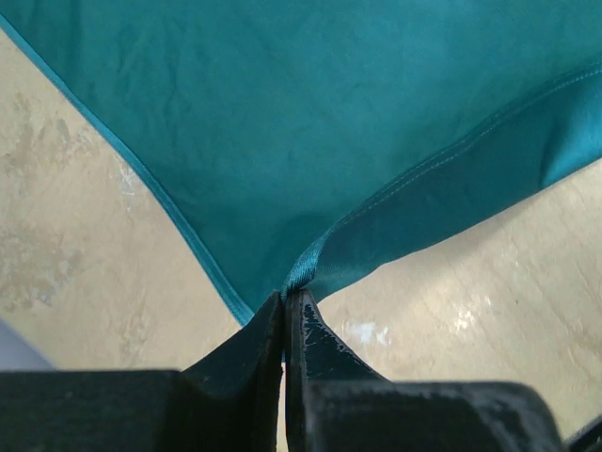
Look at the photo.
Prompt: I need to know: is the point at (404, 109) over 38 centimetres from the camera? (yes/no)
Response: no

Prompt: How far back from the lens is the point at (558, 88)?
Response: Close to 21.7 centimetres.

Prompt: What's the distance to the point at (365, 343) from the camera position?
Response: It's roughly 29.0 centimetres from the lens.

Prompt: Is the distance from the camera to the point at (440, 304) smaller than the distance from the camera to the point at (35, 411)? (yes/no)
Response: no

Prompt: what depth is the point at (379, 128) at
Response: 25.4 centimetres.

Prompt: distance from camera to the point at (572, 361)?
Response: 25.1 centimetres.

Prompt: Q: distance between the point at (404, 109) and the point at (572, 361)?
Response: About 19.3 centimetres apart.

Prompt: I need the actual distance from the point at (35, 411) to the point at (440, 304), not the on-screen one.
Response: Approximately 26.5 centimetres.

